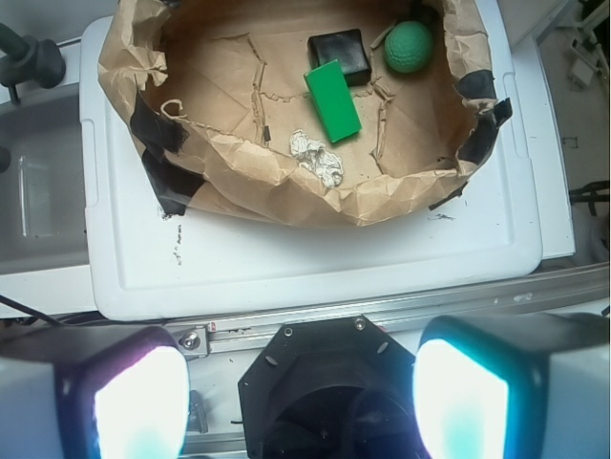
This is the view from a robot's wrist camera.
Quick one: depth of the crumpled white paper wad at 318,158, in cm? 26.4 cm.
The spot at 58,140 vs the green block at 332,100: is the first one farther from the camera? Yes.
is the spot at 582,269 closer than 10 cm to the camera No.
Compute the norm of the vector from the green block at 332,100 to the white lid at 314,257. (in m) 0.134 m.
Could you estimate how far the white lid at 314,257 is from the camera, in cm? 27.7 cm.
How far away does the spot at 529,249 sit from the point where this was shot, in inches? 10.8 in.
